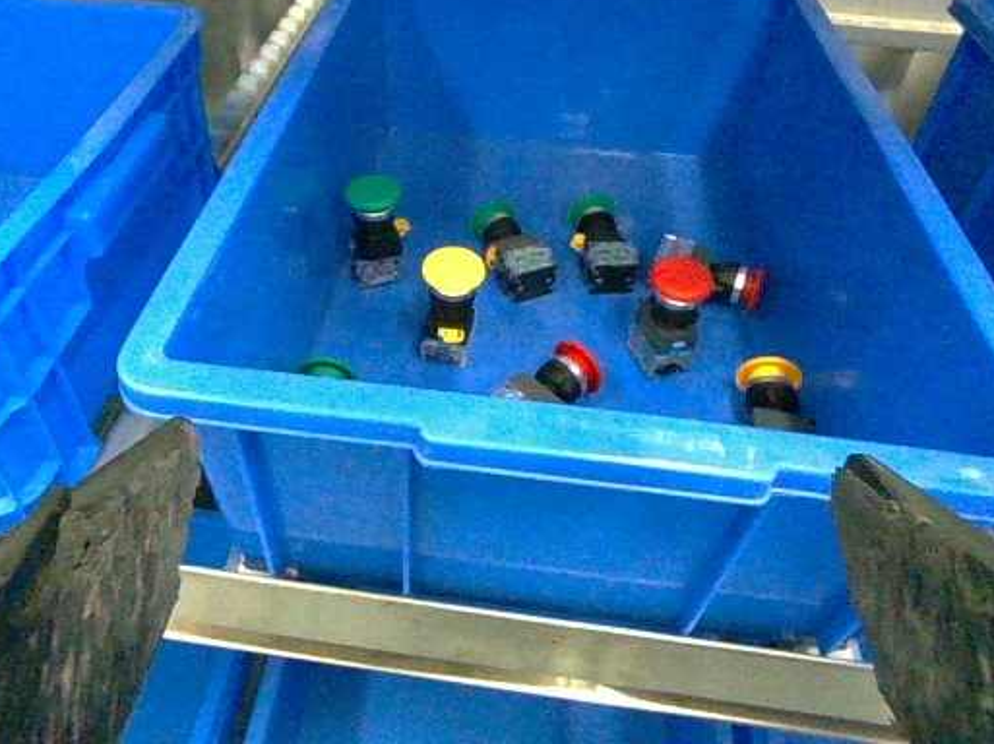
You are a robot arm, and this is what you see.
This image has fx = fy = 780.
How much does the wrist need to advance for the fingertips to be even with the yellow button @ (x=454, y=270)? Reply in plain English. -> Measured along the approach axis, the fingertips are short of the yellow button @ (x=454, y=270) by 0.360 meters.
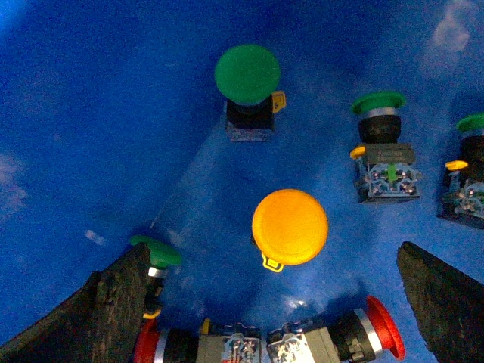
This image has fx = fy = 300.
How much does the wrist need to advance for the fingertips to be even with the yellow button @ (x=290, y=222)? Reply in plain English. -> Measured along the approach axis, the fingertips are short of the yellow button @ (x=290, y=222) by 0.047 meters.
